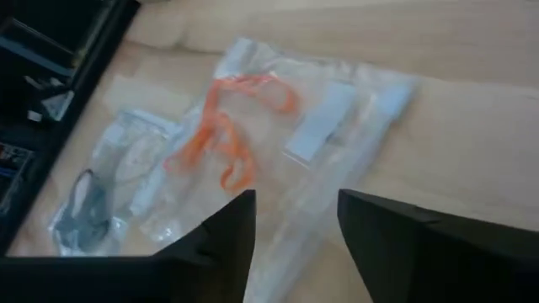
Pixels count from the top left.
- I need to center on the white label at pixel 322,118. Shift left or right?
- That's right.
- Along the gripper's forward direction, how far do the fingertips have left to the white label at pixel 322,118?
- It's 55 millimeters.
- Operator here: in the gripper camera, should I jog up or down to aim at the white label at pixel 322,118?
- Direction: up.
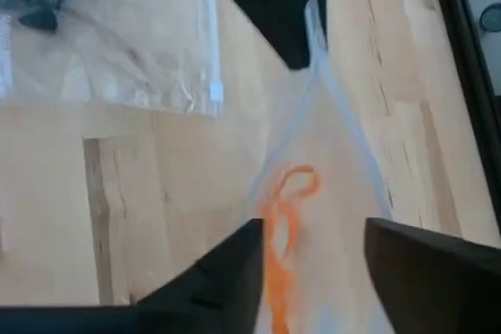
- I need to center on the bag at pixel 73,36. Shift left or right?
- That's left.
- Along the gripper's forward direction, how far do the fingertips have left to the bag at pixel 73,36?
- It's 157 millimeters.
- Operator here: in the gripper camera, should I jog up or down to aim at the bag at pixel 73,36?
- Direction: up.
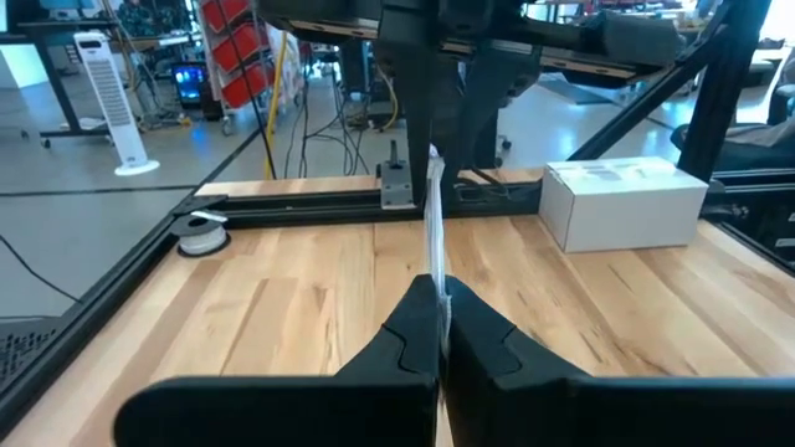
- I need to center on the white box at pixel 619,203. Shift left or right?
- That's right.
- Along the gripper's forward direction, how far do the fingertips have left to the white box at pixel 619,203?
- It's 343 millimeters.
